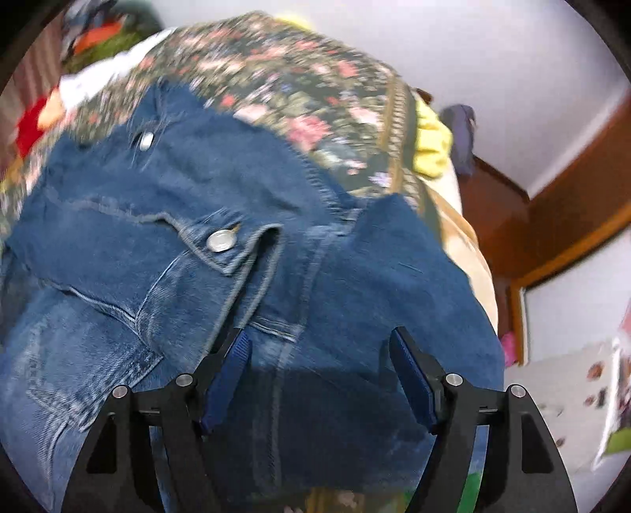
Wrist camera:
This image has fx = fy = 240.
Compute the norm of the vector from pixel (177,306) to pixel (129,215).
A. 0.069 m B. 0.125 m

B.

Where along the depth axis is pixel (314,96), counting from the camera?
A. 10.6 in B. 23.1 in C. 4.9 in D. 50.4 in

A.

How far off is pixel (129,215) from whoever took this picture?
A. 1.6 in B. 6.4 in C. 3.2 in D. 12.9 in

B.

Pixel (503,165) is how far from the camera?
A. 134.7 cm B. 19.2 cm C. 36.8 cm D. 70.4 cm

A.

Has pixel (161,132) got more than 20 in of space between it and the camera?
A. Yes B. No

B.

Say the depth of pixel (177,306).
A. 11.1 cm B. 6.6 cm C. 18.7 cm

A.

